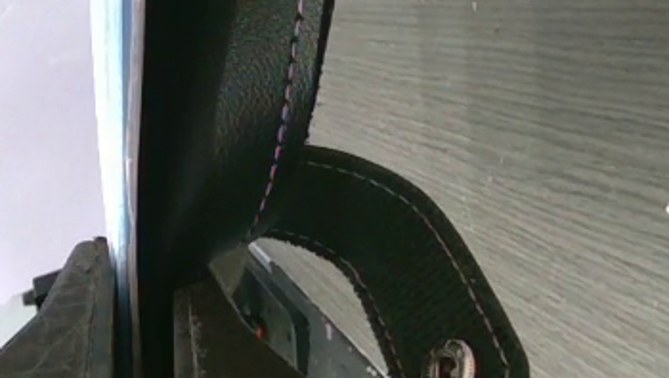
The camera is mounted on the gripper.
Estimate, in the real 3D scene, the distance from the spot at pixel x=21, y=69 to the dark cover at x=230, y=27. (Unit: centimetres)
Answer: 70.4cm
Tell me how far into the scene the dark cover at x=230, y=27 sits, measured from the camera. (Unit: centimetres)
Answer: 12.2cm
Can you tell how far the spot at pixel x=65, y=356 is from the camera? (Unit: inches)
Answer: 3.5in
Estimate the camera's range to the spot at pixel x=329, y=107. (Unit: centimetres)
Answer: 40.8cm
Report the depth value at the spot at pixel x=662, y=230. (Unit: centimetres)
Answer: 21.5cm
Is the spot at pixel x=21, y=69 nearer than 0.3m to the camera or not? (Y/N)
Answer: N
